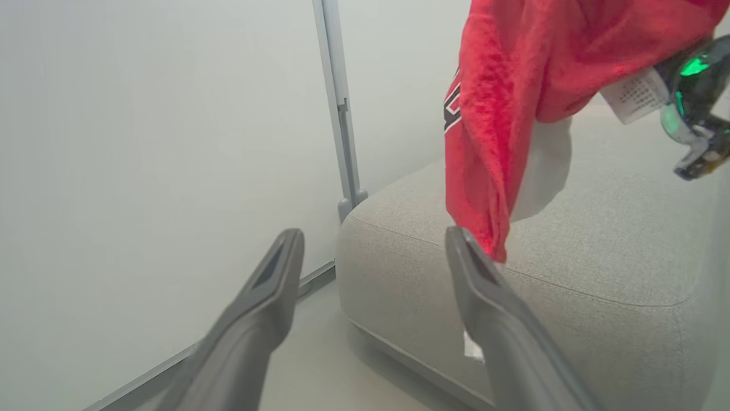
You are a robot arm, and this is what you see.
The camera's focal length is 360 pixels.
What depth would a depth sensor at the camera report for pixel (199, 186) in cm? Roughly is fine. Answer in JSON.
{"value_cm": 72}
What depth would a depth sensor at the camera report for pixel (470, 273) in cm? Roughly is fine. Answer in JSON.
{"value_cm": 8}
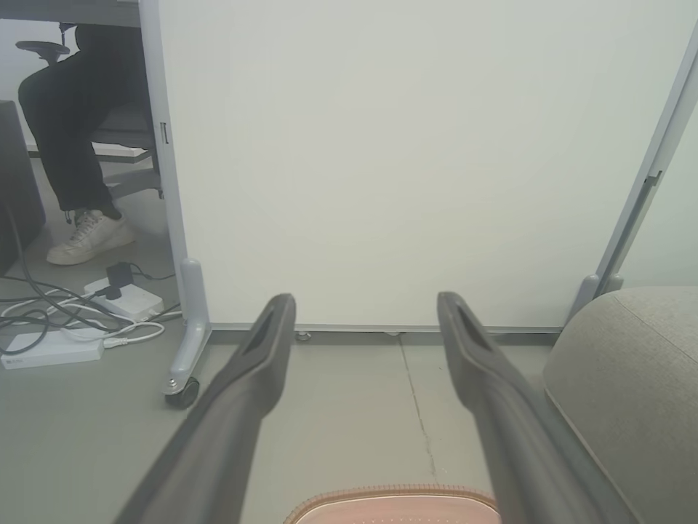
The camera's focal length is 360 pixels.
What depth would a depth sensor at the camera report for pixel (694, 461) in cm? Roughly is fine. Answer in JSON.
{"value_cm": 38}
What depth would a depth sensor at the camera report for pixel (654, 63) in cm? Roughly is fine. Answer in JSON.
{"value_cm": 64}
